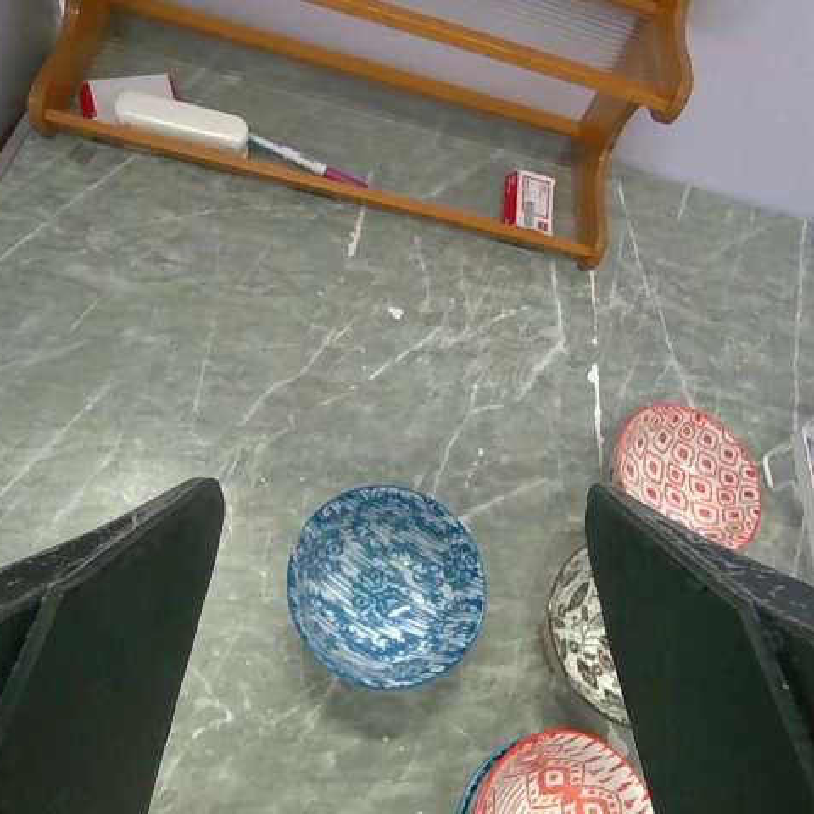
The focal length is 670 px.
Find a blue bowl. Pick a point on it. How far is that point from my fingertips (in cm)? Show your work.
Where the fingertips would meet: pixel (412, 495), depth ≈ 14.9 cm
Blue bowl: pixel (384, 567), depth ≈ 43.5 cm
Forward = object depth - fingertip depth = 43.5 - 14.9 = 28.6 cm
Right of the fingertips ≈ -1.6 cm
Down from the fingertips ≈ 8.3 cm
Total distance = √(forward² + right² + down²) = √(28.6² + (-1.6)² + 8.3²) = 29.8 cm
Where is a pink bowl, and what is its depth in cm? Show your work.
Pixel: (677, 458)
Edges: (624, 429), (761, 508)
Span in the image = √((761 - 624)² + (508 - 429)²) = 158 px
Physical span ≈ 11.3 cm
Distance from the camera = focal length · physical span / span in the image = 670 · 11.3 / 158 = 47.9 cm
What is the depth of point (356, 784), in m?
0.383
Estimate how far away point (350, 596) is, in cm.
42.2
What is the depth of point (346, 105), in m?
0.642
